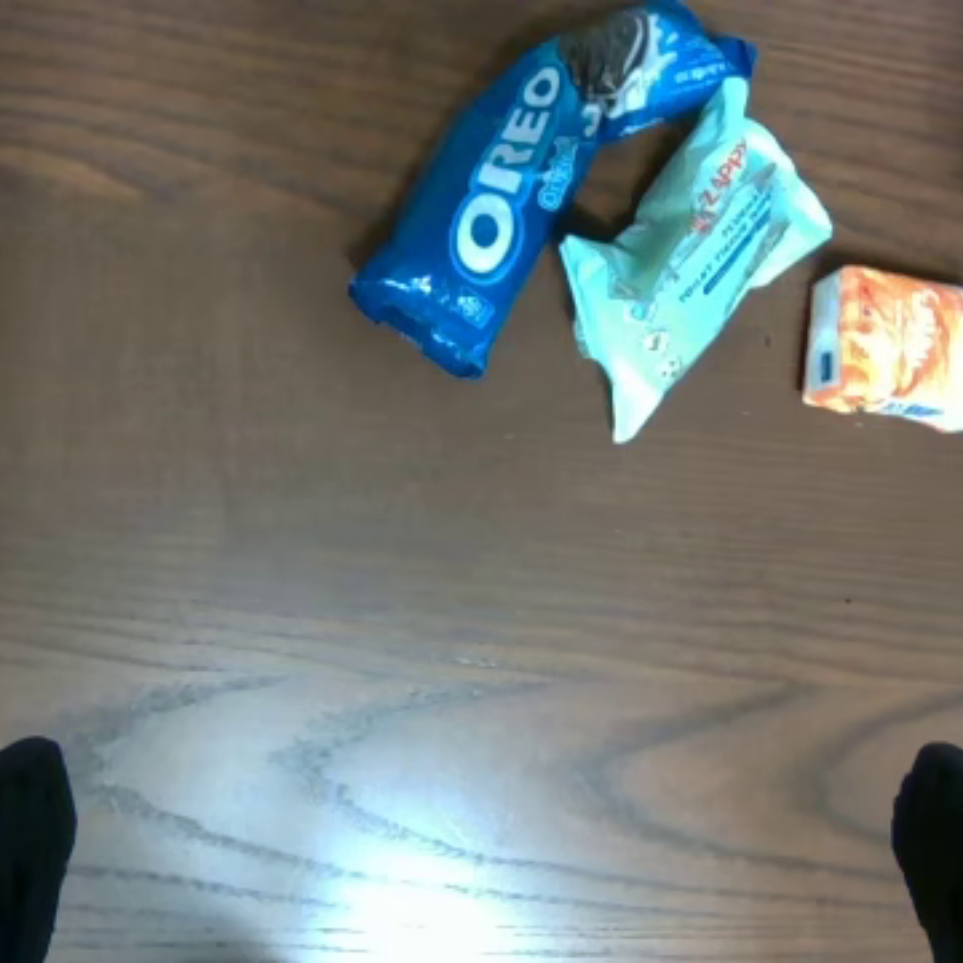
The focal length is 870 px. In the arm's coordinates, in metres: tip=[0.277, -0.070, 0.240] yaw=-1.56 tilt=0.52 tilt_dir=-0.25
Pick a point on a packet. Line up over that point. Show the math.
Packet: at (629, 70)
Spot straight below the gripper: (381, 592)
Offset right in the picture ~ 0.085 m
Offset up in the picture ~ 0.194 m
Picture right, in the arm's axes = (cos(yaw), sin(yaw)) = (cos(-1.56), sin(-1.56)) = (0.011, -1.000)
Picture up, in the arm's axes = (-sin(yaw), cos(yaw)) = (1.000, 0.011)
Move = offset right * picture right + offset up * picture up = 0.085 * (0.011, -1.000) + 0.194 * (1.000, 0.011) = (0.195, -0.083) m
Goal = tip + move = (0.277, -0.070) + (0.195, -0.083) = (0.472, -0.153) m
Length of the move = sqrt(0.195**2 + (-0.083)**2) = 0.212 m
Already lined up (within 0.02 m)? 0.212 >= 0.02, so no
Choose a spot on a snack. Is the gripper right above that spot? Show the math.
Snack: at (905, 338)
Spot straight below the gripper: (381, 592)
Offset right in the picture ~ 0.204 m
Offset up in the picture ~ 0.104 m
Picture right, in the arm's axes = (cos(yaw), sin(yaw)) = (cos(-1.56), sin(-1.56)) = (0.011, -1.000)
Picture up, in the arm's axes = (-sin(yaw), cos(yaw)) = (1.000, 0.011)
Move = offset right * picture right + offset up * picture up = 0.204 * (0.011, -1.000) + 0.104 * (1.000, 0.011) = (0.106, -0.203) m
Goal = tip + move = (0.277, -0.070) + (0.106, -0.203) = (0.383, -0.273) m
Length of the move = sqrt(0.106**2 + (-0.203)**2) = 0.229 m
Lined up (within 0.02 m)? 0.229 >= 0.02, so no
